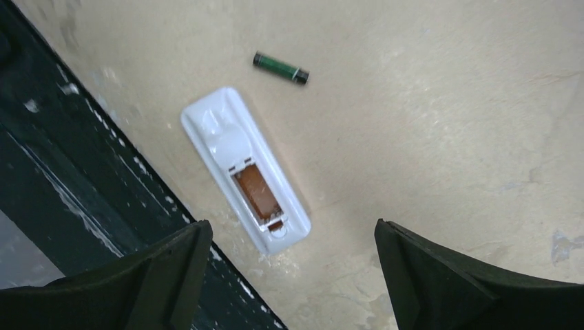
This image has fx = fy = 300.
What's the z-distance of point (538, 217) from the camera (cm)? Just the number. -> 26.5
Where along the depth axis is point (60, 166), counting from the camera (cm)? Just the number. -> 23.2
How far away from the viewer does point (524, 184) sit (cm)? Just the number. -> 25.8
Measure how far point (60, 166) and point (71, 97) are from each other. Measure in cm. Just the number. -> 5.4
Any idea how far point (538, 217) is from point (77, 229) (cm)? Just the number. -> 39.4
how far away is point (102, 174) from point (524, 184)
Measure in cm. Just the number. -> 35.4
distance from camera to point (77, 229) (cm)? Just the number. -> 23.9
